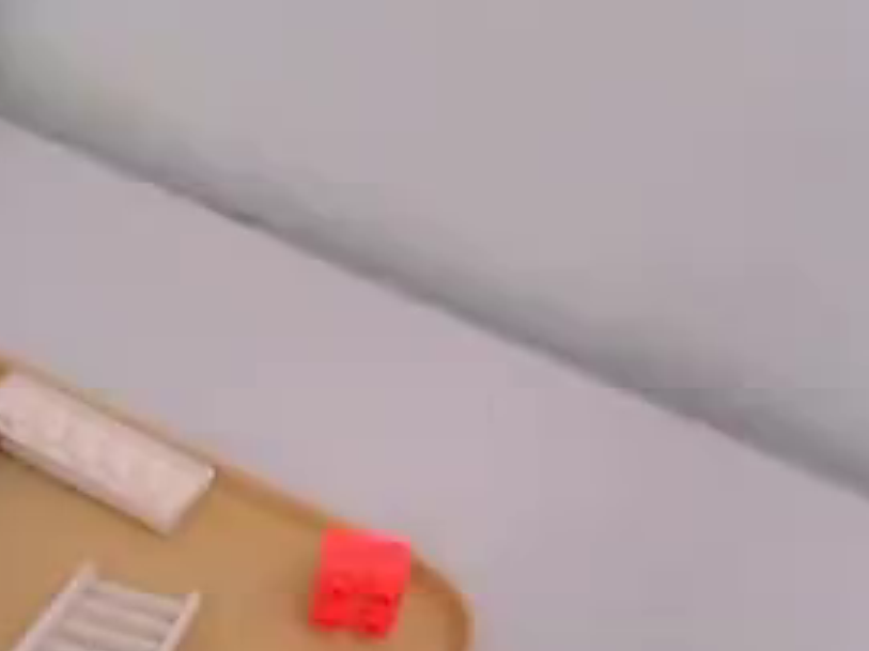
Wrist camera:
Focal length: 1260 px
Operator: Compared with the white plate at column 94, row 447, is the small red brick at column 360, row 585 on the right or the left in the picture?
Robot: right
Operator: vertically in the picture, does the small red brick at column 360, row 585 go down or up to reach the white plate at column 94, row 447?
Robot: up
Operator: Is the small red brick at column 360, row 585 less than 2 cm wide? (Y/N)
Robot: N
